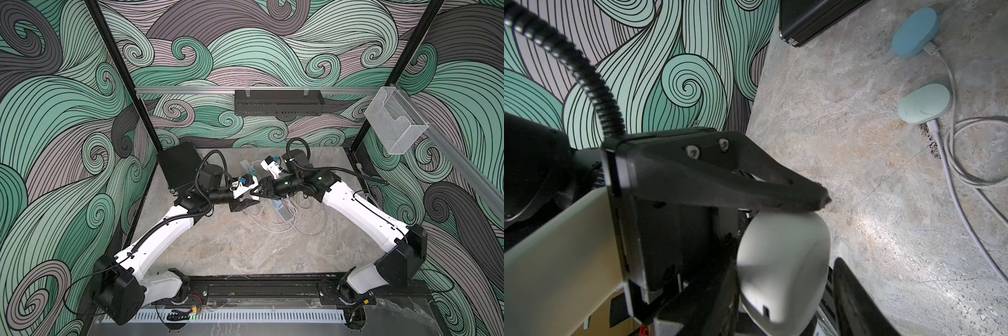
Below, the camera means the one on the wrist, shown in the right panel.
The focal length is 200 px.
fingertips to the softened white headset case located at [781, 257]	0.02 m
